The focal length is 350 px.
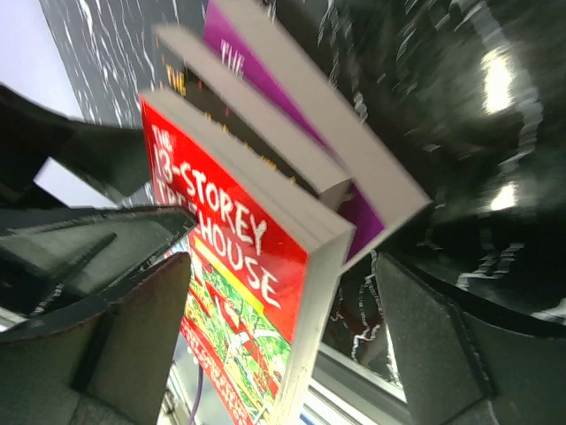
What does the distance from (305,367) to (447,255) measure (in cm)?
7.7

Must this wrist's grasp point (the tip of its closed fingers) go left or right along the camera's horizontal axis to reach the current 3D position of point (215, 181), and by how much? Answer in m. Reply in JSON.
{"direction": "left", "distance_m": 0.026}

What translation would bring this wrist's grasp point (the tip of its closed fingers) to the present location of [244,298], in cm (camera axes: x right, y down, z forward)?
(-1.7, 1.7, 0.3)

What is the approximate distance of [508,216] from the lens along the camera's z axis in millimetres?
110

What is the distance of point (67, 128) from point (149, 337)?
0.556ft

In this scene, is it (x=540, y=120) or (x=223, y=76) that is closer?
(x=540, y=120)

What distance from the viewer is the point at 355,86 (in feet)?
0.451

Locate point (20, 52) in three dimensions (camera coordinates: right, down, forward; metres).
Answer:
(-0.445, -0.274, 0.574)

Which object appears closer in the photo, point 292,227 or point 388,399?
point 292,227

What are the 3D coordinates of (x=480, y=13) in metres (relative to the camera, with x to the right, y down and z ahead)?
(0.054, -0.057, 0.096)

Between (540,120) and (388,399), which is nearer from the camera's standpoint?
(540,120)

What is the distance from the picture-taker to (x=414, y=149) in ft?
0.417

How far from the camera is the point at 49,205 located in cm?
21.5

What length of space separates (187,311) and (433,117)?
7.68 inches

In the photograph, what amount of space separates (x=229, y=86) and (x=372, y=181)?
0.071 metres

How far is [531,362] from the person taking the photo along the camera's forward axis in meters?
0.056

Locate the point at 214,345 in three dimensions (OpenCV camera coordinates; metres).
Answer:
(-0.045, 0.080, 0.214)

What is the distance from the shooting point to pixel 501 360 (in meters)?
0.063

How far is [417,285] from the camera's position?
104 millimetres

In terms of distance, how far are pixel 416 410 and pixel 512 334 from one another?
0.193 ft

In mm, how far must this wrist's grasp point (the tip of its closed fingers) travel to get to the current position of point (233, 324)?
50

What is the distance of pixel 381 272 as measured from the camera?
5.72 inches

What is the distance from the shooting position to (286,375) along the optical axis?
0.147 meters

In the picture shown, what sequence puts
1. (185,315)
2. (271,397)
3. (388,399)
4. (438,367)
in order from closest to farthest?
(438,367) < (271,397) < (388,399) < (185,315)

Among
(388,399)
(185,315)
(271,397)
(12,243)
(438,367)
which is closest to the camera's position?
(438,367)

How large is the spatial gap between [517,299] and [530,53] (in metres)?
0.078

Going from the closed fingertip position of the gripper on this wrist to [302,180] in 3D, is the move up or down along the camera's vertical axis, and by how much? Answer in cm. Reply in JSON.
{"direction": "up", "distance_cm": 3.2}
